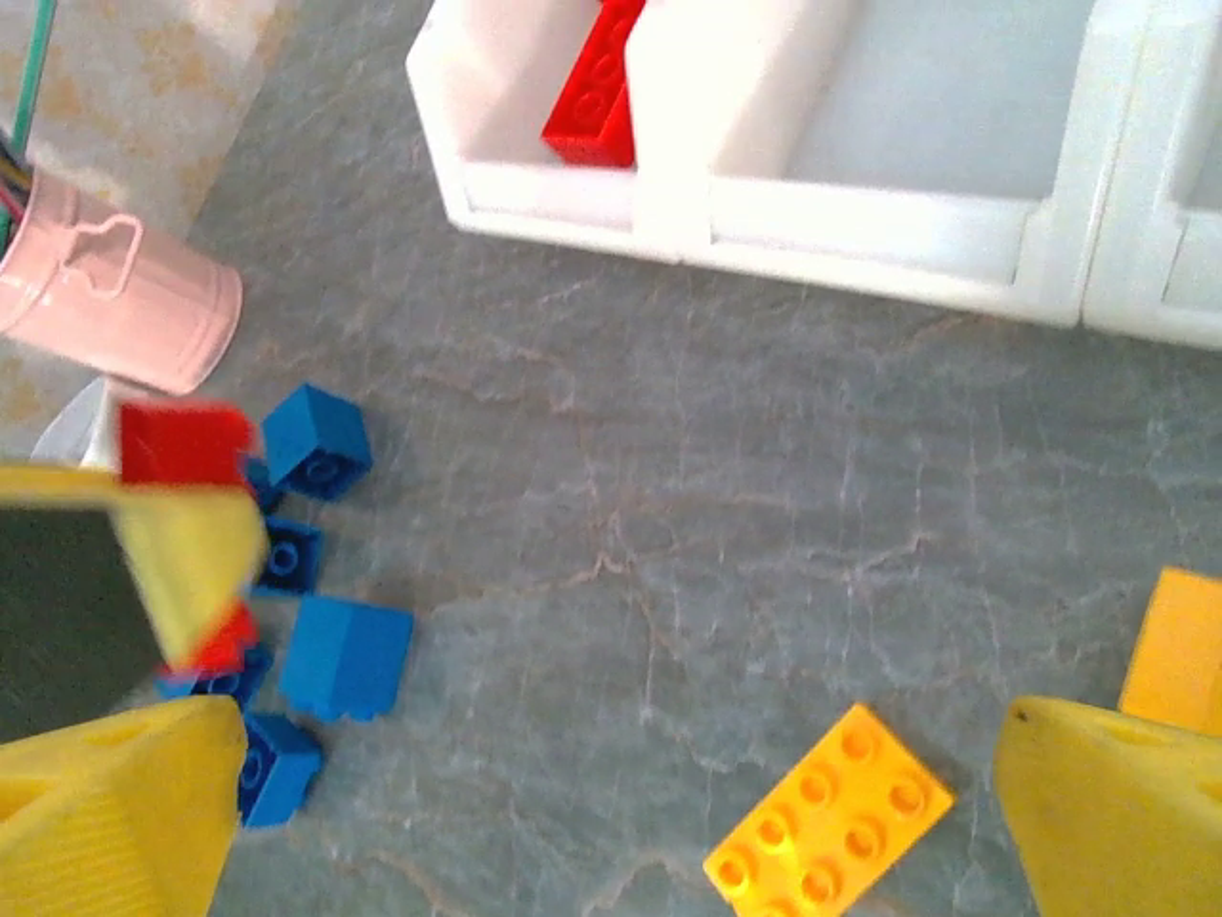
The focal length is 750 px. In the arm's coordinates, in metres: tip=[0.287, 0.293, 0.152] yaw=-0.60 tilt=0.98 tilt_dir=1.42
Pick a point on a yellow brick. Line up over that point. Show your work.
Yellow brick: at (860, 801)
Going straight down, the gripper lands at: (879, 746)
Offset right in the image ≈ -0.007 m
Offset up in the image ≈ -0.013 m
Image right, in the arm's axes = (cos(yaw), sin(yaw)) = (cos(-0.60), sin(-0.60)) = (0.825, -0.565)
Image up, in the arm's axes = (-sin(yaw), cos(yaw)) = (0.565, 0.825)
Move = offset right × image right + offset up × image up = -0.007 × (0.825, -0.565) + (-0.013) × (0.565, 0.825) = (-0.013, -0.007) m
New position = tip + move = (0.287, 0.293) + (-0.013, -0.007) = (0.274, 0.286) m
Length of the move = √((-0.013)² + (-0.007)²) = 0.015 m
Lined up already (within 0.02 m)? 0.015 < 0.02, so yes
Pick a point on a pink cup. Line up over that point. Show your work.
Pink cup: at (100, 287)
Going straight down, the gripper lands at: (879, 746)
Offset right in the image ≈ -0.356 m
Offset up in the image ≈ 0.228 m
Image right, in the arm's axes = (cos(yaw), sin(yaw)) = (cos(-0.60), sin(-0.60)) = (0.825, -0.565)
Image up, in the arm's axes = (-sin(yaw), cos(yaw)) = (0.565, 0.825)
Move = offset right × image right + offset up × image up = -0.356 × (0.825, -0.565) + 0.228 × (0.565, 0.825) = (-0.165, 0.389) m
New position = tip + move = (0.287, 0.293) + (-0.165, 0.389) = (0.122, 0.682) m
Length of the move = √((-0.165)² + 0.389²) = 0.423 m
Lined up already (within 0.02 m)? 0.423 ≥ 0.02, so no
